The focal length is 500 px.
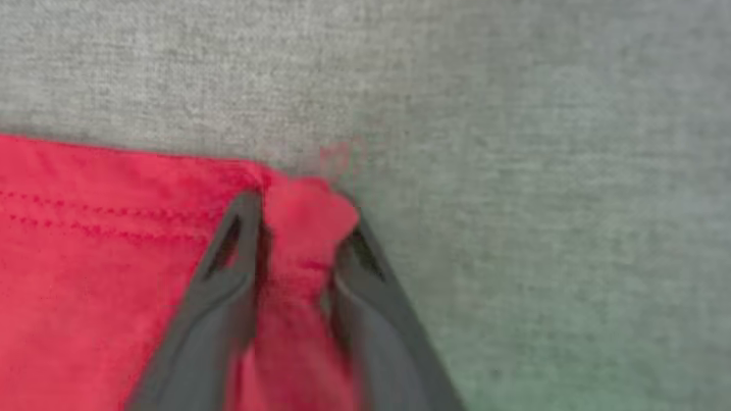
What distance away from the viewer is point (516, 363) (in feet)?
0.309

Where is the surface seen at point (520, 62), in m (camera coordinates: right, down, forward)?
(0.027, -0.025, 0.091)

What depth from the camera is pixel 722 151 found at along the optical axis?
0.304ft

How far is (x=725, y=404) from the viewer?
0.315 feet

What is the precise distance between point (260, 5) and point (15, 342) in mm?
80

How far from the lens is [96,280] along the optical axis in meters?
0.089

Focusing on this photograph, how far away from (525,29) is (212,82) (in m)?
0.057

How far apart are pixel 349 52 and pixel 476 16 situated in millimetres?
23

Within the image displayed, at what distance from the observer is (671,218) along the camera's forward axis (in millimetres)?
93

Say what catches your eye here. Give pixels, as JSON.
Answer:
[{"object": "red hem", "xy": [301, 209]}]

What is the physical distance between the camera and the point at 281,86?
0.090 m

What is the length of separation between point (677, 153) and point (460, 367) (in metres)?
0.053

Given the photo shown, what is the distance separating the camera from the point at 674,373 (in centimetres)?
9.5

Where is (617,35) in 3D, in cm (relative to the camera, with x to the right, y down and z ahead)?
(4.3, -3.0, 9.1)

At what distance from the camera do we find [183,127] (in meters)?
0.089
